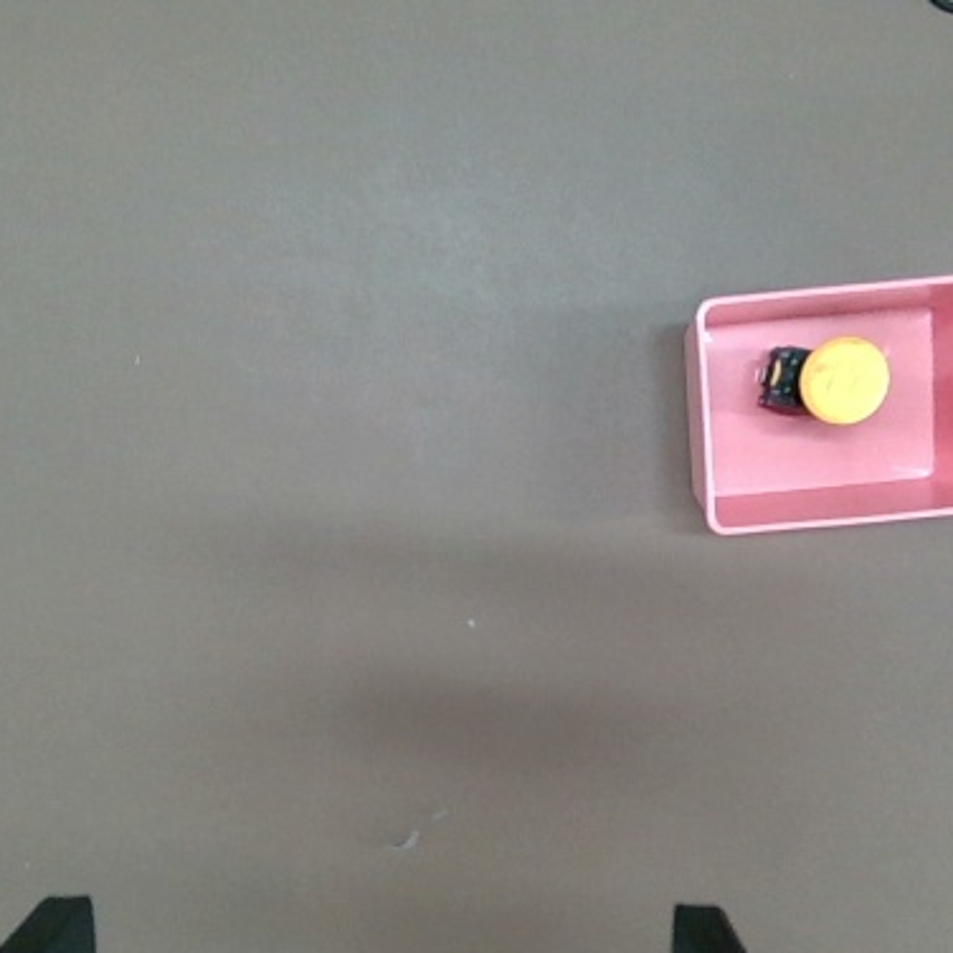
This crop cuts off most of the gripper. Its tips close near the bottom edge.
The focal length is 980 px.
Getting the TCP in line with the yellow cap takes 0.185 m to the right and 0.114 m up.
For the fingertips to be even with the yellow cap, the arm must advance 0.286 m.
